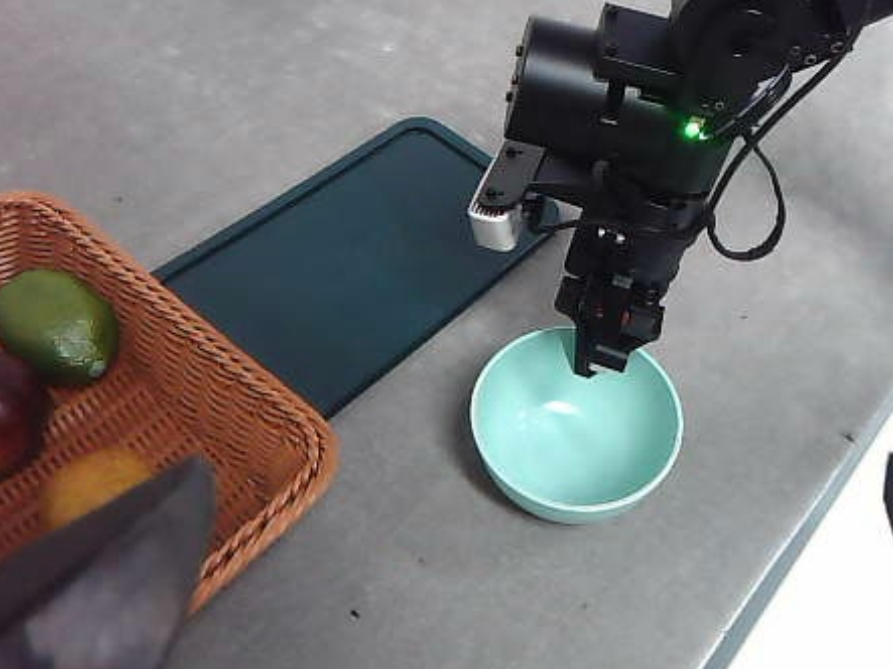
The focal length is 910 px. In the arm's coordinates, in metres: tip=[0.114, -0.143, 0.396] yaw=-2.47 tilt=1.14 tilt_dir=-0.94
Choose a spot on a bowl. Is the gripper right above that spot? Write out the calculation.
Bowl: pixel (577, 426)
Where the gripper would land: below the image
Error right in the image ≈ 0.039 m
Error up in the image ≈ 0.255 m
Image right, in the arm's axes = (cos(yaw), sin(yaw)) = (cos(-2.47), sin(-2.47)) = (-0.783, -0.622)
Image up, in the arm's axes = (-sin(yaw), cos(yaw)) = (0.622, -0.783)
Move = error right * image right + error up * image up = 0.039 * (-0.783, -0.622) + 0.255 * (0.622, -0.783) = (0.128, -0.224) m
Target = tip + move = (0.114, -0.143) + (0.128, -0.224) = (0.242, -0.367) m
Distance to move = sqrt(0.128^2 + (-0.224)^2) = 0.258 m
Lined up (within 0.02 m)? 0.258 >= 0.02, so no
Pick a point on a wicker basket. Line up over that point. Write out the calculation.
Wicker basket: pixel (238, 399)
Where the gripper would land: below the image
Error right in the image ≈ -0.151 m
Error up in the image ≈ 0.233 m
Image right, in the arm's axes = (cos(yaw), sin(yaw)) = (cos(-2.47), sin(-2.47)) = (-0.783, -0.622)
Image up, in the arm's axes = (-sin(yaw), cos(yaw)) = (0.622, -0.783)
Move = error right * image right + error up * image up = -0.151 * (-0.783, -0.622) + 0.233 * (0.622, -0.783) = (0.263, -0.089) m
Target = tip + move = (0.114, -0.143) + (0.263, -0.089) = (0.377, -0.232) m
Distance to move = sqrt(0.263^2 + (-0.089)^2) = 0.278 m
Lined up already (within 0.02 m)? 0.278 >= 0.02, so no
